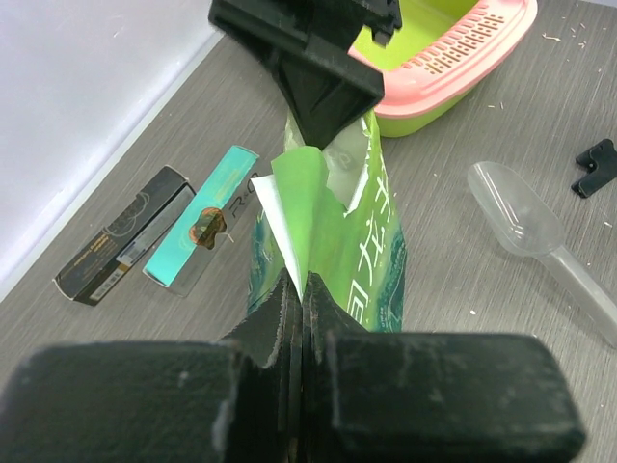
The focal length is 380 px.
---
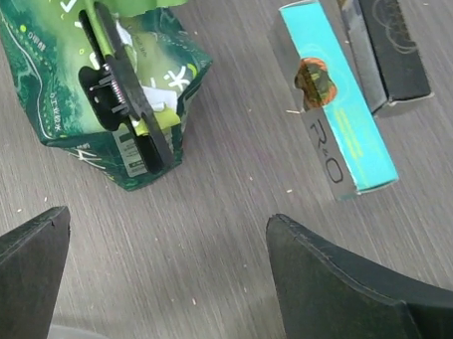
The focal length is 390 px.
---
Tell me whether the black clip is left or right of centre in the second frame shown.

Left.

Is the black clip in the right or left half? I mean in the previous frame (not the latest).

Right.

